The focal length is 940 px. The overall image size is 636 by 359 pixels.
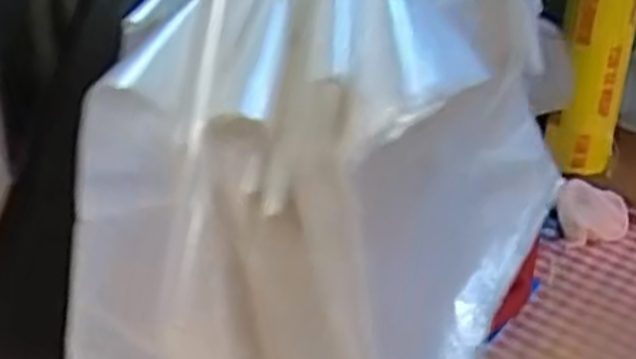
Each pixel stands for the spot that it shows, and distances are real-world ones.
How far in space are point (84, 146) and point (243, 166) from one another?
0.067 meters

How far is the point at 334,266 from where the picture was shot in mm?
470

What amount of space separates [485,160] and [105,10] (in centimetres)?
30.3

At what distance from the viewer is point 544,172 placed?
644 mm

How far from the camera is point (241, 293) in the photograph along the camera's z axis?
448 mm

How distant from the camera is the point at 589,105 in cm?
120.7

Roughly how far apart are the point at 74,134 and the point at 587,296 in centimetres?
87.8

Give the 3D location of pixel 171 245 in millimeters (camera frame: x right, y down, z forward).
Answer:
(-64, 29, 410)

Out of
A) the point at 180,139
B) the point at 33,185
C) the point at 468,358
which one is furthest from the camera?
the point at 468,358

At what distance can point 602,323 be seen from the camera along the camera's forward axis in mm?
1088

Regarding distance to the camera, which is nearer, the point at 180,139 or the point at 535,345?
the point at 180,139

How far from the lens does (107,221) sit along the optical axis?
0.383m

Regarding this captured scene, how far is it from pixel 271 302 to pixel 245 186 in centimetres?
8.4

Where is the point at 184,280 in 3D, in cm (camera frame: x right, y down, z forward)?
(-5.9, 4.5, 41.9)

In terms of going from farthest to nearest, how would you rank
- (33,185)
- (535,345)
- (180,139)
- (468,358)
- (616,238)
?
(616,238) > (535,345) > (468,358) > (180,139) > (33,185)

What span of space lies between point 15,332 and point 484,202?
342mm

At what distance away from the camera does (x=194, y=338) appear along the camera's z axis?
43.8 centimetres

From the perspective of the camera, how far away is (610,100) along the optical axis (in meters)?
1.201

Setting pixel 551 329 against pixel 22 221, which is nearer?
pixel 22 221

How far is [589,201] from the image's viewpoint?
1241mm

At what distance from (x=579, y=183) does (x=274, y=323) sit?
84.8 cm

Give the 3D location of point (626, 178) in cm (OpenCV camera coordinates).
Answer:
(40.7, -0.3, 127.1)

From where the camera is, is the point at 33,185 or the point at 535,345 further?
the point at 535,345
